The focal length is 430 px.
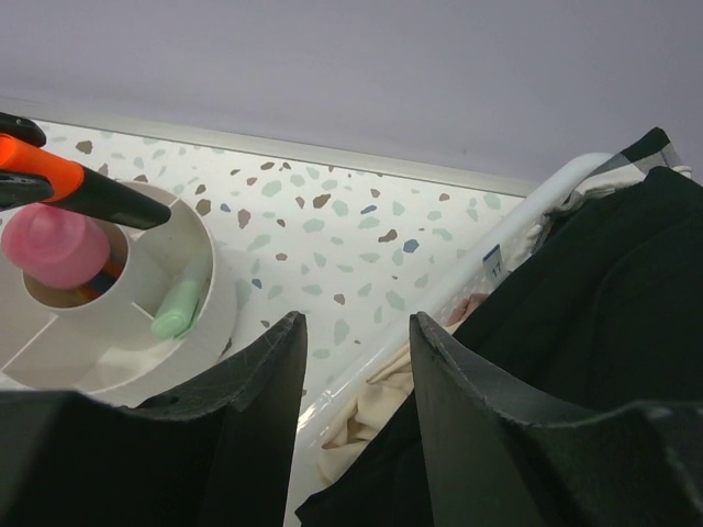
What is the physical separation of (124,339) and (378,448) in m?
0.192

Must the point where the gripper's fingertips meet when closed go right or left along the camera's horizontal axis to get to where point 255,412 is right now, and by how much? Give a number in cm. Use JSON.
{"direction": "left", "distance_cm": 1.8}

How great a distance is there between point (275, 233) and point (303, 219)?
3.0 centimetres

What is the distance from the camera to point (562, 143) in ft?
1.341

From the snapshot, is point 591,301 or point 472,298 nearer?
point 591,301

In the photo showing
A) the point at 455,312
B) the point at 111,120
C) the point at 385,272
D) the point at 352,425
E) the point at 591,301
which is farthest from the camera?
the point at 111,120

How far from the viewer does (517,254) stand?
0.963ft

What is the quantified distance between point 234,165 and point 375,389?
287 mm

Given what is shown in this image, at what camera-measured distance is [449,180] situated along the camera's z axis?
1.427ft

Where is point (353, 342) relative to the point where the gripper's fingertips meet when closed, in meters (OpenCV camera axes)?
(-0.004, 0.041, 0.208)

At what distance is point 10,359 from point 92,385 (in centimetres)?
5.7

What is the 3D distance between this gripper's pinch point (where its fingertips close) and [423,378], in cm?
3.9

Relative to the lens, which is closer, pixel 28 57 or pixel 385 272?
pixel 385 272

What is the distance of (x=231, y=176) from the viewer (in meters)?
0.423

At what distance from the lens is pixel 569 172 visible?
0.304 metres

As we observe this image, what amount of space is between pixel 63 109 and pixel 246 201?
0.791 ft

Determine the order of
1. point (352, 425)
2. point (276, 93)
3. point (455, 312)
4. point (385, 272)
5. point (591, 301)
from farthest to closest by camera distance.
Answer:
point (276, 93)
point (385, 272)
point (455, 312)
point (352, 425)
point (591, 301)

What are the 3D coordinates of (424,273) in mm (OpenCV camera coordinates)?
(57, 3, 385)

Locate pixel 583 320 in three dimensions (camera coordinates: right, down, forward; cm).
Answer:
(10.7, 2.4, 20.5)

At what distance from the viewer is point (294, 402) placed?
4.84 inches

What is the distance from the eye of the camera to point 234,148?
44.8cm

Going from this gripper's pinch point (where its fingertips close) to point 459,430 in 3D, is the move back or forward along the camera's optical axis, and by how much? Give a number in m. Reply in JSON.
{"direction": "back", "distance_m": 0.074}

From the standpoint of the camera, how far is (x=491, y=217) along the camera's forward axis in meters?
0.411

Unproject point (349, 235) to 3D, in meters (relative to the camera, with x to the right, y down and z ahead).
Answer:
(-0.010, -0.032, 0.399)

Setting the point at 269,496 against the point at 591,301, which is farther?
the point at 591,301

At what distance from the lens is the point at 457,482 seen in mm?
77

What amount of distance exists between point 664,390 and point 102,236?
0.296 metres
